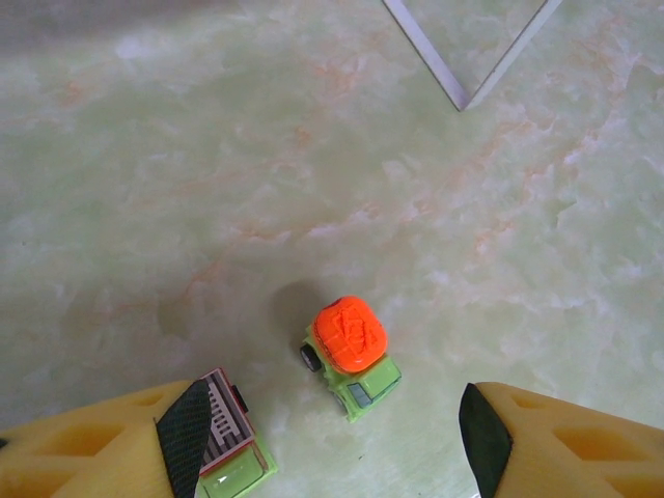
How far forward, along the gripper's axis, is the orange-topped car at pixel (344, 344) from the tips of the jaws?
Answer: 5.4 centimetres.
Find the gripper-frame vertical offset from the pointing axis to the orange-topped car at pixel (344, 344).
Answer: Down by 4.0 centimetres.
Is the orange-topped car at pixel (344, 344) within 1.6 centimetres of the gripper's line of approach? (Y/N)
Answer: N.
